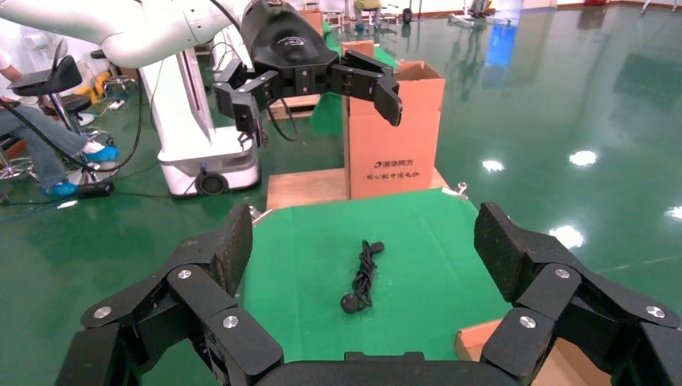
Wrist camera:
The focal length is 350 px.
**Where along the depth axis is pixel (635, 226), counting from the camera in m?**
It's 1.73 m away.

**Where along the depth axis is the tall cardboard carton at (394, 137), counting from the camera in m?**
It's 1.51 m away.

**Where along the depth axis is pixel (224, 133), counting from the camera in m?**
It's 2.35 m away.

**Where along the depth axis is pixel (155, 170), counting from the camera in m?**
It's 2.70 m away.

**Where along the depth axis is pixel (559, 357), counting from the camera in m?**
It's 0.57 m away.

